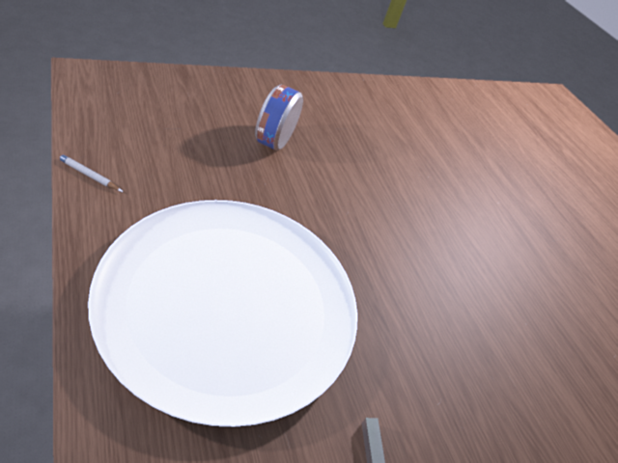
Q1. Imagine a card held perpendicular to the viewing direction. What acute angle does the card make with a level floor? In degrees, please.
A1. 45

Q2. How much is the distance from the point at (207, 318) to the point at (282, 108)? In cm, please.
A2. 29.6

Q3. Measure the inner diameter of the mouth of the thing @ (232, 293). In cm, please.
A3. 26.1

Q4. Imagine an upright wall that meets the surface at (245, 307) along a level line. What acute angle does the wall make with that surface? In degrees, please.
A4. 90

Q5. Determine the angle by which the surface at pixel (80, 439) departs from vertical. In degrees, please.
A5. 90

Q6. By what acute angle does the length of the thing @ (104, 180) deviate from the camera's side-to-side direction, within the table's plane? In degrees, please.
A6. 26

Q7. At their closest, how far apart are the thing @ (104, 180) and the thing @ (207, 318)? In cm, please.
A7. 6.1

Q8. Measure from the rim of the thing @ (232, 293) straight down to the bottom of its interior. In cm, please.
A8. 1.4

